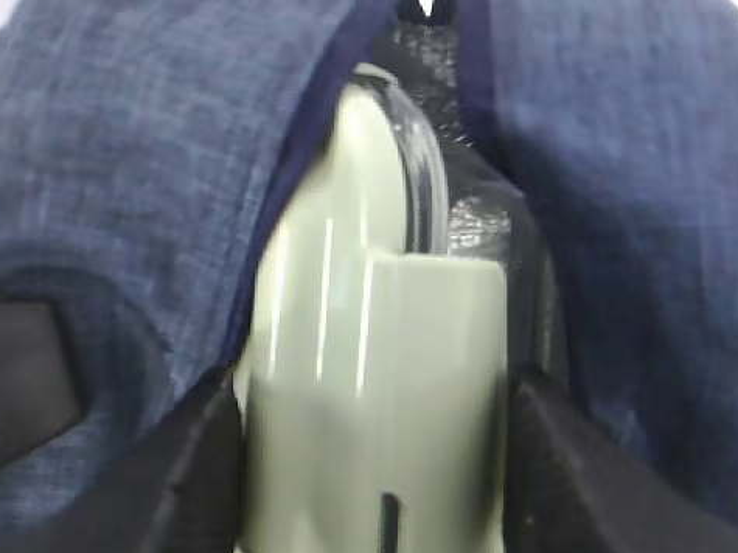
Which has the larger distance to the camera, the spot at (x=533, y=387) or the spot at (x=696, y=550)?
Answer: It would be the spot at (x=533, y=387).
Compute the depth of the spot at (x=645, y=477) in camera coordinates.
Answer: Approximately 3.4 inches.
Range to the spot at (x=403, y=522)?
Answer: About 3.9 inches.
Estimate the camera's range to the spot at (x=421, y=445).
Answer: 3.9 inches or so.
